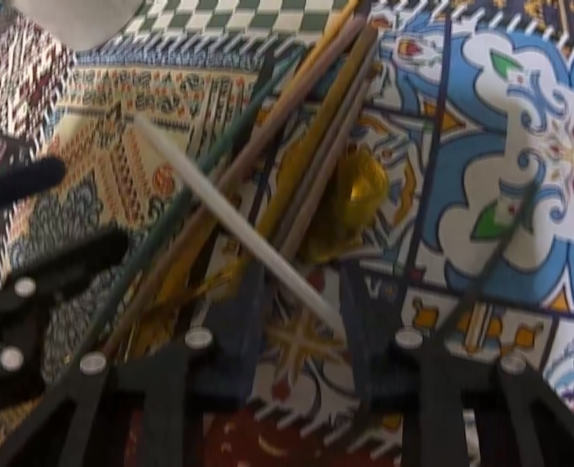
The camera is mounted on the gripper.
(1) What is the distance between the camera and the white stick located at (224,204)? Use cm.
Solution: Approximately 12.8 cm
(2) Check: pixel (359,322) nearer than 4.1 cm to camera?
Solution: No
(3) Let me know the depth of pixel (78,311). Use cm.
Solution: Approximately 17.0 cm
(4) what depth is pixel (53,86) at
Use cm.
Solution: Approximately 21.3 cm
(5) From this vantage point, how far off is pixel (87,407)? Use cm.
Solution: Approximately 5.6 cm
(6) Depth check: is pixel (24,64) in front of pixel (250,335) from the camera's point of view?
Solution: No
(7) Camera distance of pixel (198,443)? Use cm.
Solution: Approximately 6.1 cm
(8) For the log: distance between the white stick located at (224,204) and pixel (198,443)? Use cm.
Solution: Approximately 8.6 cm
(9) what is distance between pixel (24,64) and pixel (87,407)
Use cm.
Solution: Approximately 34.6 cm
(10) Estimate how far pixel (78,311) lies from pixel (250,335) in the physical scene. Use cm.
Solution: Approximately 14.1 cm
